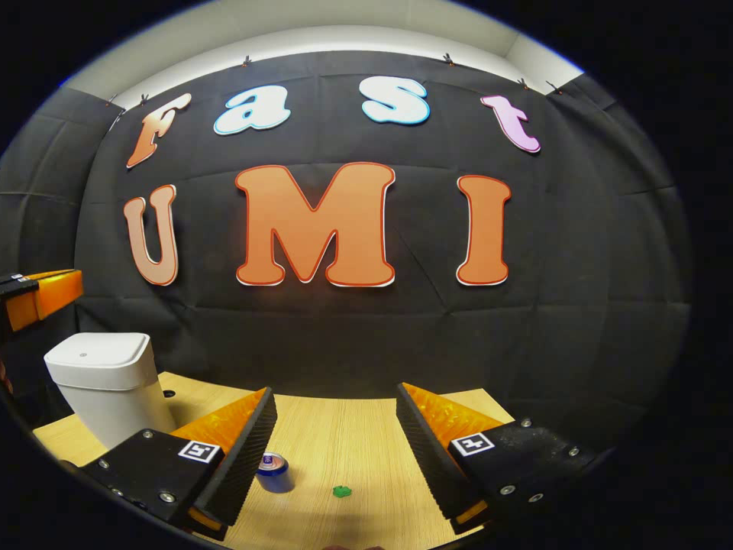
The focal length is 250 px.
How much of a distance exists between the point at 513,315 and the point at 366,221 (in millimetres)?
489

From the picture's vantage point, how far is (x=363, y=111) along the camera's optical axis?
1.685ft

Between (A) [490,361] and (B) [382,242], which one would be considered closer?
(B) [382,242]

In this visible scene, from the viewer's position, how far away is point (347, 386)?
1.950 feet

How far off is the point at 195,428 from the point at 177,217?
642 mm

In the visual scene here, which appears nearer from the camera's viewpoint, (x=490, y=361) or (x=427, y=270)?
(x=427, y=270)

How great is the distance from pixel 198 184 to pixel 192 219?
0.361ft

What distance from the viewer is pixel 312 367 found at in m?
0.576

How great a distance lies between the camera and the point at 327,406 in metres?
0.566

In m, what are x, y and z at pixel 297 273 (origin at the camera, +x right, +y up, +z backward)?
(-0.152, 0.005, -0.523)

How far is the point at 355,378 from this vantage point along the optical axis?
1.932 ft

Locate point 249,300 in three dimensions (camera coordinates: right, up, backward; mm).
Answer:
(-278, -69, -530)

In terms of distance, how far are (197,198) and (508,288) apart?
0.854 metres

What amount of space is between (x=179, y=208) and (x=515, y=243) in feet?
2.945

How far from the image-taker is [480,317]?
580 mm

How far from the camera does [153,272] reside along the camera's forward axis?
49.0 cm

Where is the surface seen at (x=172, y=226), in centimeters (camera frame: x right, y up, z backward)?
(-50.0, 15.4, -48.2)

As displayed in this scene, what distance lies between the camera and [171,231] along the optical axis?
1.562 ft

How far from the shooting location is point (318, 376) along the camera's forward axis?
582 millimetres

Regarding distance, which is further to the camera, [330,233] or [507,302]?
[507,302]

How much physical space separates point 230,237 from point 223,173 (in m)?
0.199
